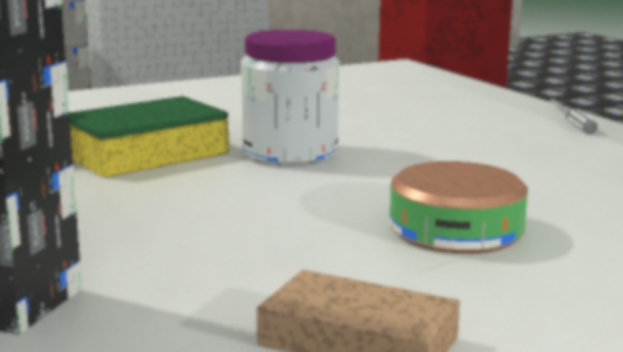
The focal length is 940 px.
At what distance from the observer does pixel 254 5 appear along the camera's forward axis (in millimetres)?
2369

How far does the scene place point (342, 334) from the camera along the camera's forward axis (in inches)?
16.70

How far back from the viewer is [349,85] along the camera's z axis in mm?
1009

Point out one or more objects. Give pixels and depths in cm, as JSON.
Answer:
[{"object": "box", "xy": [359, 325], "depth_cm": 42.1}, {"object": "sponge", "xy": [148, 134], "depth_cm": 70.5}]

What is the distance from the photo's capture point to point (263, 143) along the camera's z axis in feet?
2.35

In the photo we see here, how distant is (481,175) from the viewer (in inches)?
23.29

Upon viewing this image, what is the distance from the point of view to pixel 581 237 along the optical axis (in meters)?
0.59

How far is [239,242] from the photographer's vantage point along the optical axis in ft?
1.88

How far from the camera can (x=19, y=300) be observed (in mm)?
452
